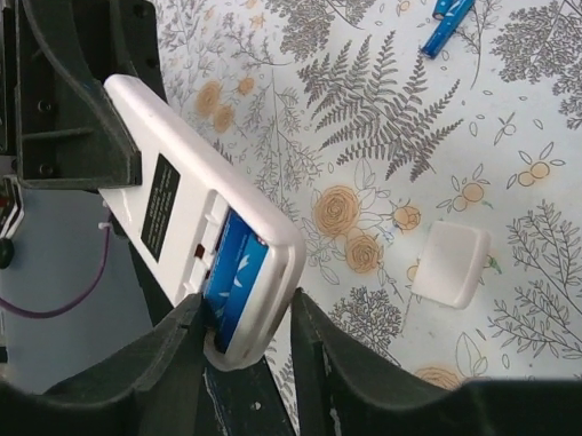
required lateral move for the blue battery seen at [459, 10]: right
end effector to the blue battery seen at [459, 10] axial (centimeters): 22
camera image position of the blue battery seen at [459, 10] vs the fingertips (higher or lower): higher
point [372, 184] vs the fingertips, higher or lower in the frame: higher
